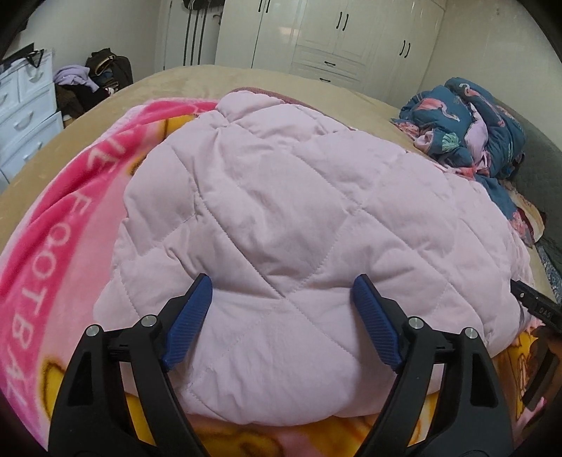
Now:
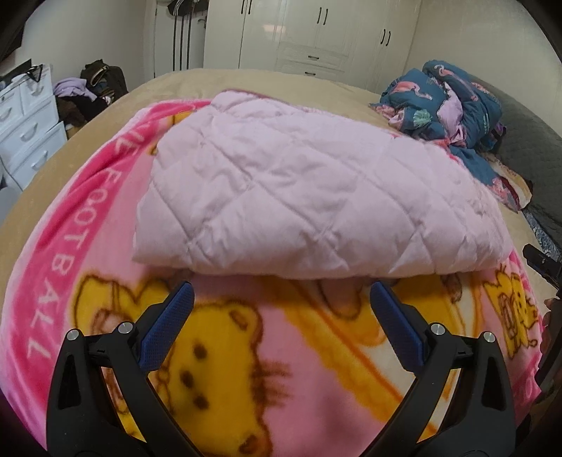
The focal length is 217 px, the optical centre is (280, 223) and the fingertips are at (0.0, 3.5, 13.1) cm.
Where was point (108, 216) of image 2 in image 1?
[69, 269]
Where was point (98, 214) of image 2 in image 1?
[58, 264]
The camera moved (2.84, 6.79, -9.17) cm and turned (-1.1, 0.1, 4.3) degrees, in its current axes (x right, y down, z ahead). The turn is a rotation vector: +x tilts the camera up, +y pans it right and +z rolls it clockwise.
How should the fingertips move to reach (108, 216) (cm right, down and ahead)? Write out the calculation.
Match in image 1: (69, 269)
Lens distortion: too large to triangulate
Depth by eye ~ 21.8 cm
Right of the camera ~ -22.7 cm
Down from the camera ~ -0.9 cm
From the fingertips = (right, down, depth) - fingertips = (-22.7, -0.9, 21.8) - (0.0, 3.5, 13.1) = (-22.7, -4.4, 8.7) cm
Between the fingers? no
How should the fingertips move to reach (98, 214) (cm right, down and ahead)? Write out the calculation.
Match in image 1: (58, 264)
Lens distortion: too large to triangulate
Depth by eye ~ 21.6 cm
Right of the camera ~ -24.7 cm
Down from the camera ~ -1.2 cm
From the fingertips = (right, down, depth) - fingertips = (-24.7, -1.2, 21.6) - (0.0, 3.5, 13.1) = (-24.7, -4.7, 8.5) cm
Between the fingers? no
